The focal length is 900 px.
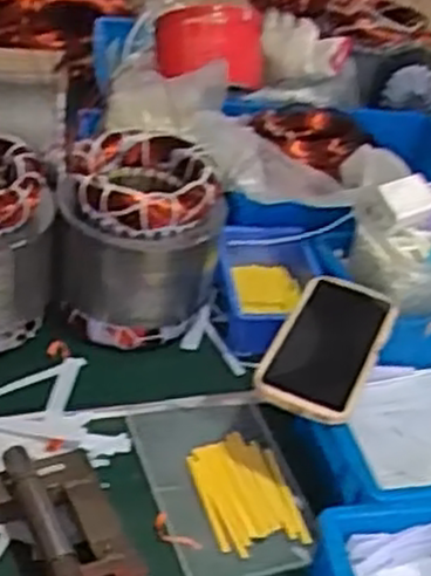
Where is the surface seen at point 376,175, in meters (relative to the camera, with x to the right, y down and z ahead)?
(0.162, -0.113, 0.928)

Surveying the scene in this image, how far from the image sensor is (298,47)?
3.728 ft

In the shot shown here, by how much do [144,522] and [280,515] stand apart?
0.112m

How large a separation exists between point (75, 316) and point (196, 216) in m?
0.172

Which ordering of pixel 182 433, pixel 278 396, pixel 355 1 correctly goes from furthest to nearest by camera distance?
pixel 355 1 > pixel 182 433 > pixel 278 396

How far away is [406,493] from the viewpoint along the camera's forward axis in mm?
657

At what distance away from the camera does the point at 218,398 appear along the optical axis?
0.822 meters

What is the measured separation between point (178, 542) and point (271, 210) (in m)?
0.371

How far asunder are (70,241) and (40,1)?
0.664 m

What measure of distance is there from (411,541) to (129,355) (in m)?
0.317

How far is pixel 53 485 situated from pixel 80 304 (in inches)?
8.41

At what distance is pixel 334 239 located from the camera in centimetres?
93.7

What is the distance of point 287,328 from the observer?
0.770m

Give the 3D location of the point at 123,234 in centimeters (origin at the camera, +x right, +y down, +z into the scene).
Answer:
(-8.0, -4.6, 78.2)

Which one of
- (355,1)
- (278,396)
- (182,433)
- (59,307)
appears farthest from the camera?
(355,1)

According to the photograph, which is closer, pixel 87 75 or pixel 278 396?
pixel 278 396

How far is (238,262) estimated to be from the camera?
0.965m

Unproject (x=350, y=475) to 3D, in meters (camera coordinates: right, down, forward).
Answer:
(0.107, 0.148, 0.704)

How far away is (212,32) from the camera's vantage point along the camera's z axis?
109.3 centimetres

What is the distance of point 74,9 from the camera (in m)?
1.298

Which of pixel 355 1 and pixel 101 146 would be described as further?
pixel 355 1

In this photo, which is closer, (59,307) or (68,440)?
(68,440)

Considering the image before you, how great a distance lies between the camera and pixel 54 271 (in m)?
0.819
